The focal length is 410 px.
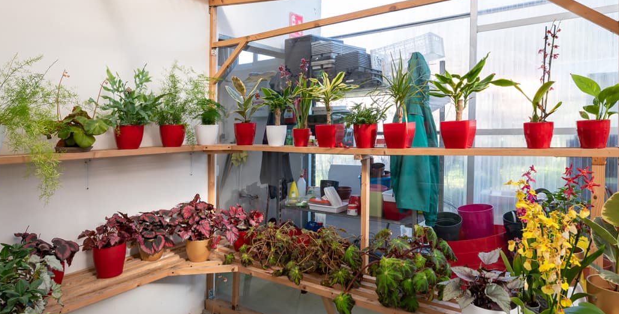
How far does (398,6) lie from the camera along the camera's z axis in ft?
8.17

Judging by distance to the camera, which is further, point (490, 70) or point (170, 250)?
point (170, 250)

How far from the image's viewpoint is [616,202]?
49.2 inches

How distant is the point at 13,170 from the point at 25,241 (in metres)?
0.41

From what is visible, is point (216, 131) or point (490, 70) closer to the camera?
point (490, 70)

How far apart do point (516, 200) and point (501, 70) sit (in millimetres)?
696

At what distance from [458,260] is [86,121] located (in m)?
2.21

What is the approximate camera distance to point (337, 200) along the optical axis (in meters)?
2.77

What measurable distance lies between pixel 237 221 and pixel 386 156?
1137 mm

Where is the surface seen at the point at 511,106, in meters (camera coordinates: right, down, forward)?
(1.06, -0.26, 2.23)

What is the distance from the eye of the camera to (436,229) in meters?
2.41

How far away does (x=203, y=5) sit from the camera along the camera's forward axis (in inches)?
127

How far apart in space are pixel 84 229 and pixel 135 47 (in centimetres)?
126

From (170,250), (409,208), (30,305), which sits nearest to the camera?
(30,305)

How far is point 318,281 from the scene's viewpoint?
2.43m

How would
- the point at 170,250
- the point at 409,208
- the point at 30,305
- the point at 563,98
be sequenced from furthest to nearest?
the point at 170,250 > the point at 409,208 > the point at 563,98 > the point at 30,305

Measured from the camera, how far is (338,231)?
2722mm

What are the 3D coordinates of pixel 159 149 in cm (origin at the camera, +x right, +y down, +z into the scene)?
(-98, -5, 268)

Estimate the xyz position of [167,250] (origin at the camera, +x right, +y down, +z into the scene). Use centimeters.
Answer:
(-105, 69, 302)

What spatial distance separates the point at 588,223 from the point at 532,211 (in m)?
0.31

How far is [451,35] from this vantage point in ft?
7.89

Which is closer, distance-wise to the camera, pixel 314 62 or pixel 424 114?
pixel 424 114

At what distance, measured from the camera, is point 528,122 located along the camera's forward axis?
82.3 inches
